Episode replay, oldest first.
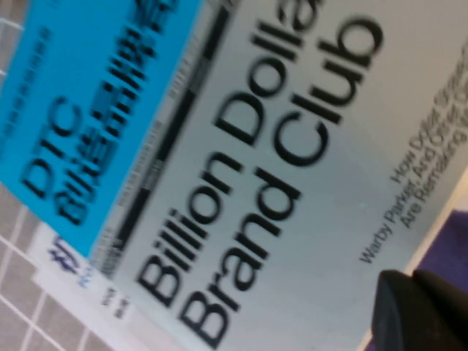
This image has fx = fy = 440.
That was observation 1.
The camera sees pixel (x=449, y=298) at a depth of 98 mm.
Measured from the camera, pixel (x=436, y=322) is 89 mm away.
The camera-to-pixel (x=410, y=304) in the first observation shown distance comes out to 96 mm.
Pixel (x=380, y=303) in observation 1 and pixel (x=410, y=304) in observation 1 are 18 mm apart.
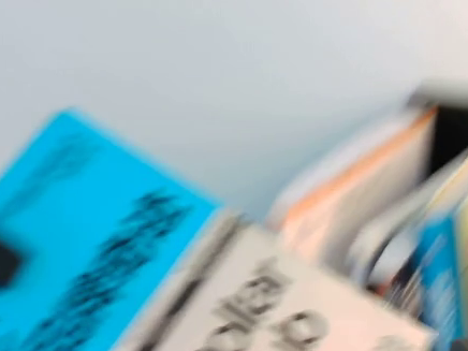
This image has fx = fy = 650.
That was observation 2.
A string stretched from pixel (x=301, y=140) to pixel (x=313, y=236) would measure 245 mm.
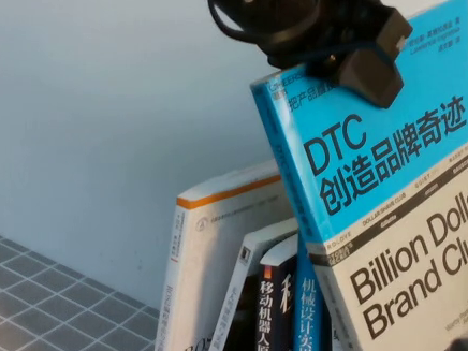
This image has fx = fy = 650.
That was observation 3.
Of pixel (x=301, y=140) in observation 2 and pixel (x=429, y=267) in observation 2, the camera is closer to pixel (x=429, y=267) in observation 2.
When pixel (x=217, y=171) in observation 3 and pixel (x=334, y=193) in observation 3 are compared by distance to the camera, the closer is pixel (x=334, y=193) in observation 3.
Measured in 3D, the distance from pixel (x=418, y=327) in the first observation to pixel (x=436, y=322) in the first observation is 5 mm.
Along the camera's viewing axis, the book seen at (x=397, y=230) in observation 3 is 439 mm out.
